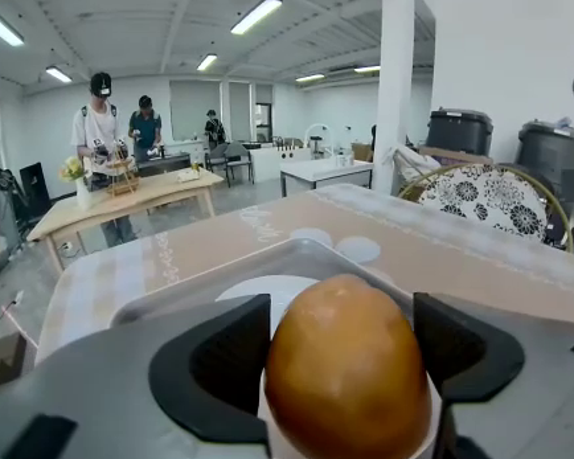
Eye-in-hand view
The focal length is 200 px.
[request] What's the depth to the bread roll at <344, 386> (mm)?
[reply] Approx. 63 mm.
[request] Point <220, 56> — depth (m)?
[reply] Approx. 3.686 m.
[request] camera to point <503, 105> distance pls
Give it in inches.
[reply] Approx. 41.6 in.
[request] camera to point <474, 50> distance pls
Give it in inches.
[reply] Approx. 40.4 in.
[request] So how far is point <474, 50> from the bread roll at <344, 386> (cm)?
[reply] Approx. 296.7 cm.
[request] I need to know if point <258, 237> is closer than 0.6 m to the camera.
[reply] Yes.
